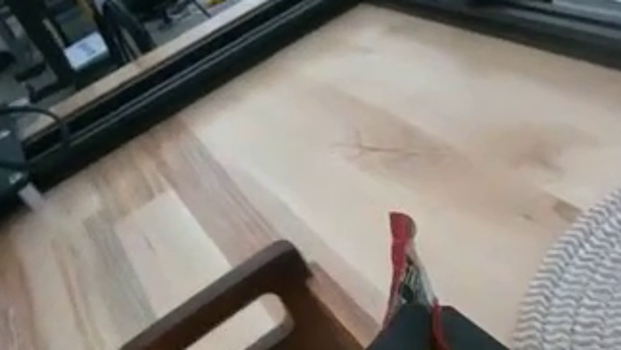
**Question:** Tell me the distance between pixel <616, 108> and pixel <125, 127>. Answer in cm. Answer in a sentence.
**Answer:** They're about 35.6 centimetres apart.

**Question:** ok so pixel <602, 199> and pixel <2, 54>, which one is further away from the camera in this shot
Answer in a sentence.
**Answer:** Pixel <2, 54> is the more distant one.

**Question:** please estimate depth for pixel <493, 8>
Answer in cm. Tell me briefly.
**Answer:** Depth: 41.2 centimetres.

**Question:** Checking: how far is pixel <125, 127> from my camera right now in cm? Tell me briefly.
**Answer:** Depth: 50.3 centimetres.

**Question:** From where the camera is, is pixel <560, 277> the more distant one compared to pixel <616, 108>?
**Answer:** Nope.

**Question:** Give me the depth of pixel <327, 339>. Answer in cm. Answer in a sentence.
**Answer:** It's about 21.7 centimetres away.

**Question:** Let me check the distance from pixel <327, 339> to pixel <493, 8>. Answer in cm. Answer in a sentence.
**Answer:** They're about 28.2 centimetres apart.

